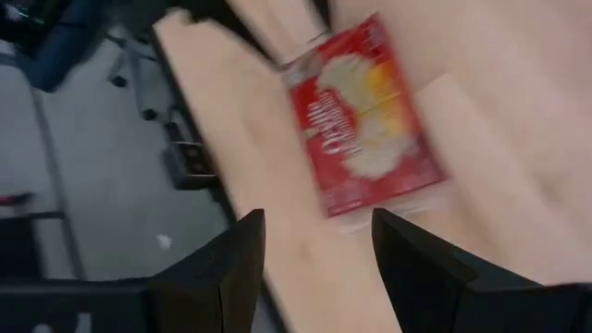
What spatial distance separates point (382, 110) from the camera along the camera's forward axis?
0.251 m

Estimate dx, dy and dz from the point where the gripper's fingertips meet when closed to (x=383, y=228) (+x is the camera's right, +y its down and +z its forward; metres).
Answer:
(0.017, 0.000, -0.016)

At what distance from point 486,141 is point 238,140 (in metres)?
0.233

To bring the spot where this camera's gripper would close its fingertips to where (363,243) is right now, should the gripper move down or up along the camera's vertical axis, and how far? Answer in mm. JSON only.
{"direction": "down", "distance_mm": 47}

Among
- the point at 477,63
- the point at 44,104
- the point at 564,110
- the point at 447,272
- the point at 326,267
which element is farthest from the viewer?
the point at 44,104

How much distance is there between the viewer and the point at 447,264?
0.065m

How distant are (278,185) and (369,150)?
0.325ft

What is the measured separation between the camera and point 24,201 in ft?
7.272

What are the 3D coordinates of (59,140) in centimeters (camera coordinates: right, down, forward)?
(-165.9, -20.3, 209.4)

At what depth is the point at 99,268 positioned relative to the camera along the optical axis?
1.769 m

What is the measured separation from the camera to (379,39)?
0.257 metres

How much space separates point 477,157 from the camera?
0.227 meters

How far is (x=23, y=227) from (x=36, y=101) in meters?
0.979

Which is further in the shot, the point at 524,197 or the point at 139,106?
the point at 139,106

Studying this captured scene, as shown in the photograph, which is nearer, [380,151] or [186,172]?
[380,151]

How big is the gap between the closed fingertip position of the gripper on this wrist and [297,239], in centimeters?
18.7

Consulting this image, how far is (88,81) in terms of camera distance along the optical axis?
1.984 metres

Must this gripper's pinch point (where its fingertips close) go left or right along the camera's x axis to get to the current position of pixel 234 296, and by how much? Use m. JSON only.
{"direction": "left", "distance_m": 0.024}

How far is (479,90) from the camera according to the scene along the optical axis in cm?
23.0

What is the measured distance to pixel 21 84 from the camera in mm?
2415

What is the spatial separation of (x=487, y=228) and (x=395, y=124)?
0.104 meters

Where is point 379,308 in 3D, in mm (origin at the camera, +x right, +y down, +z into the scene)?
(72, 117, 250)

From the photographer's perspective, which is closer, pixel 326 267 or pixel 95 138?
pixel 326 267

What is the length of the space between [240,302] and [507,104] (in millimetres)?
242

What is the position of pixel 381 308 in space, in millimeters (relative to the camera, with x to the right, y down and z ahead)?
(73, 117, 250)

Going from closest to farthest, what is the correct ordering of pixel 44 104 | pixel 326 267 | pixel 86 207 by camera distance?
pixel 326 267 < pixel 86 207 < pixel 44 104

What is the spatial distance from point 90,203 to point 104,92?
0.710 meters
